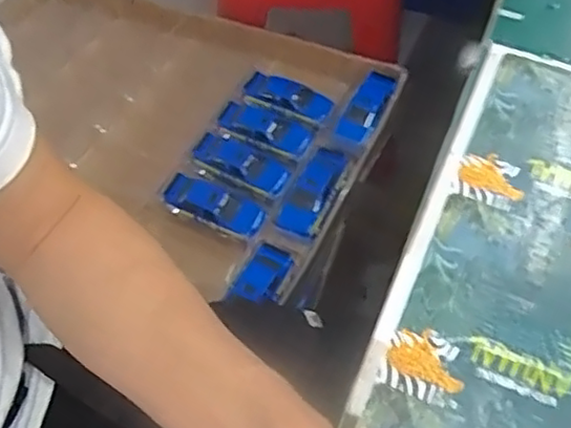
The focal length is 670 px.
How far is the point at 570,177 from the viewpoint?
45.7cm

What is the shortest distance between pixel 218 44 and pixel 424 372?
2.458 ft

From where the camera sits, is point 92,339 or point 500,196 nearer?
point 92,339

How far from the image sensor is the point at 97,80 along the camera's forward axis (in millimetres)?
998

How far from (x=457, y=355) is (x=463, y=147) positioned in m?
0.154

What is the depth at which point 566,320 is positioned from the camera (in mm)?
401

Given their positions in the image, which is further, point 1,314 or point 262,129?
point 262,129

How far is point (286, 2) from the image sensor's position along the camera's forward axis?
1.025 m

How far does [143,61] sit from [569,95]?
2.229 feet

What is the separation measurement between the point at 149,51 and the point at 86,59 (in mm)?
108

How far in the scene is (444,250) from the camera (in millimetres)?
427

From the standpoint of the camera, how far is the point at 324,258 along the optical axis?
913 millimetres

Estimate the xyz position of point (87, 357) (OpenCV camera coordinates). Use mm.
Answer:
(-116, 84, 392)

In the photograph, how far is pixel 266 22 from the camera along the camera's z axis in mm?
1050

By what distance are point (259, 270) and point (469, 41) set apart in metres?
1.090

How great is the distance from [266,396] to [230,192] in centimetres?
53.0

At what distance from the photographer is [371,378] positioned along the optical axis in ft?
1.262

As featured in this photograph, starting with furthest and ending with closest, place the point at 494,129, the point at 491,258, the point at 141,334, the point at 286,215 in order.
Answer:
the point at 286,215
the point at 494,129
the point at 491,258
the point at 141,334

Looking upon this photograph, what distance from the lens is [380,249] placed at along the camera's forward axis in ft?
4.072

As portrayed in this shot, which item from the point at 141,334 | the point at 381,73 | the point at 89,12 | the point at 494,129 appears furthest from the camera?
the point at 89,12

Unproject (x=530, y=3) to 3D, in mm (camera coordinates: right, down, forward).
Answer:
(201, -173, 556)

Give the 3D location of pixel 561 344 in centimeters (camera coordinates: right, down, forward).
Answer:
(16.0, 7.6, 39.2)

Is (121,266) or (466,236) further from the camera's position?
(466,236)
